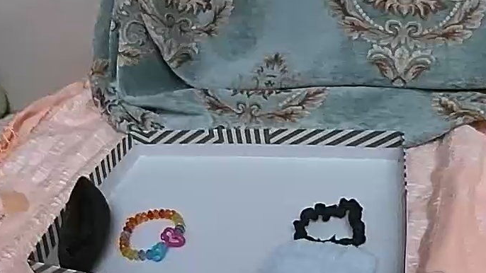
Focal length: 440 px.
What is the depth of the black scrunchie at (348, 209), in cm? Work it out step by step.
True size ≈ 5.8 cm
Opposite edges: (299, 218), (364, 223)
Size in the image = √((364 - 299)² + (223 - 218)²) = 65 px
Distance from the camera = focal length × true size / size in the image = 440 × 5.8 / 65 = 39.3 cm
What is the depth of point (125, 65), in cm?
59.2
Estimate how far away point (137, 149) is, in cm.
52.4
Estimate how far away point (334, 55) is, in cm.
54.0
